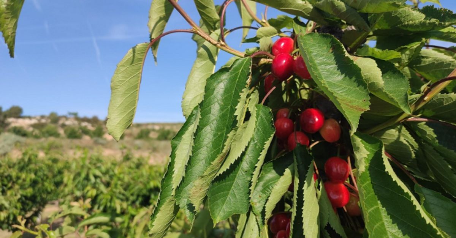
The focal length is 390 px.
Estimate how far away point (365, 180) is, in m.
0.281
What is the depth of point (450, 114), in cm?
32.4
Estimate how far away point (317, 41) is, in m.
0.309
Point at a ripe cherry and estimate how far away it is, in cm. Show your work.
Position in the image: (282, 66)
Edges: (281, 80), (283, 54)
Size in the image = sqrt((283 - 281)**2 + (80 - 54)**2) = 26 px
Real size ~ 2.3 cm
Distance = focal length * real size / size in the image = 390 * 2.3 / 26 = 34.5 cm
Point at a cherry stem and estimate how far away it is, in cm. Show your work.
Position in the image: (351, 172)
Edges: (339, 147), (356, 190)
Size in the image = sqrt((356 - 339)**2 + (190 - 147)**2) = 46 px
Real size ~ 4.0 cm
Distance = focal length * real size / size in the image = 390 * 4.0 / 46 = 33.9 cm
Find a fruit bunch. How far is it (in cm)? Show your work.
Position in the image: (305, 131)
Edges: (282, 38), (335, 210)
Size in the image = sqrt((335 - 282)**2 + (210 - 38)**2) = 180 px
Real size ~ 16.2 cm
Distance = focal length * real size / size in the image = 390 * 16.2 / 180 = 35.1 cm
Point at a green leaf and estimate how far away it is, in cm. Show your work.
Position in the image: (212, 131)
Edges: (185, 212), (240, 59)
Size in the image = sqrt((240 - 185)**2 + (212 - 59)**2) = 163 px
Real size ~ 13.0 cm
Distance = focal length * real size / size in the image = 390 * 13.0 / 163 = 31.1 cm
